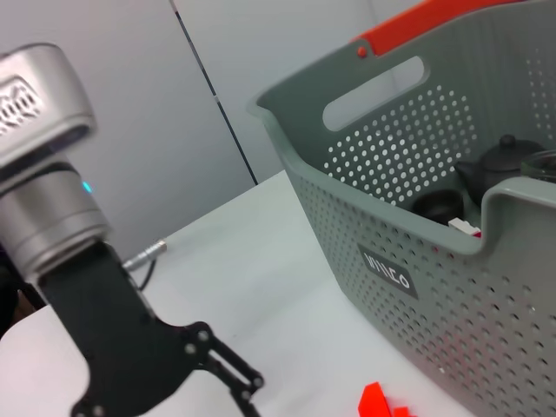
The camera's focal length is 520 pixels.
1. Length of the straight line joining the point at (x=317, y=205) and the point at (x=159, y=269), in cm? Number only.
36.3
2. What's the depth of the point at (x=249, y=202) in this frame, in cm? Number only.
74.8
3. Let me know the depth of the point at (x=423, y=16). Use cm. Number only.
47.4
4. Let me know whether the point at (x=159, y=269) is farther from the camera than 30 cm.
yes
